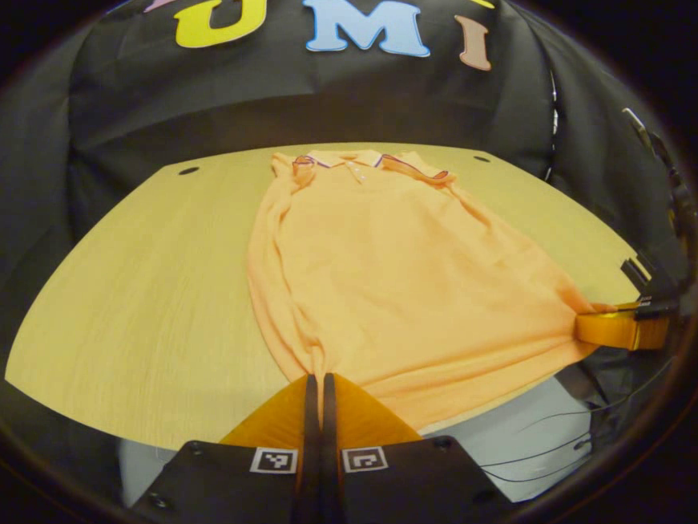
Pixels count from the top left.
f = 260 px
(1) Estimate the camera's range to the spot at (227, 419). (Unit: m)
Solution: 0.123 m
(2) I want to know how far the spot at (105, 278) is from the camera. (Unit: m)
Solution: 0.214 m
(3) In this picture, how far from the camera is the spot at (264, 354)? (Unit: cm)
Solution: 17.1 cm
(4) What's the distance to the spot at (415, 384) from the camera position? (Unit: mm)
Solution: 153 mm
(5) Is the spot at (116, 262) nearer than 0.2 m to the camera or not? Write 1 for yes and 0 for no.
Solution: 0
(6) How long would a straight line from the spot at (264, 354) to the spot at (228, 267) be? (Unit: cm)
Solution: 12.3 cm
